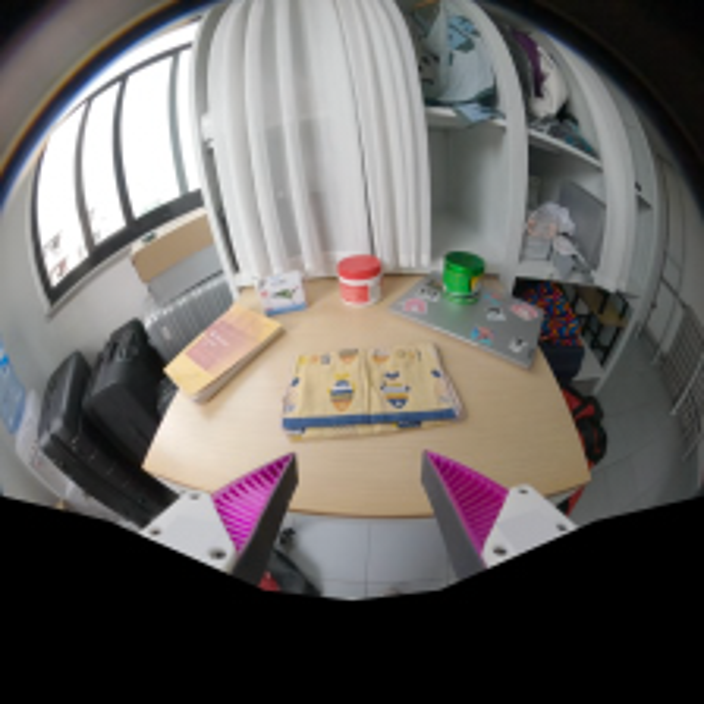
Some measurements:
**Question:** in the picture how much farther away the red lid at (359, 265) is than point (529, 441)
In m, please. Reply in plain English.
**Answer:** Relative to the camera, the red lid at (359, 265) is deeper than point (529, 441) by 0.251 m.

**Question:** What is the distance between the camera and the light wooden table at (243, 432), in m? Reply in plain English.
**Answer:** From the lens, the light wooden table at (243, 432) is about 0.388 m away.

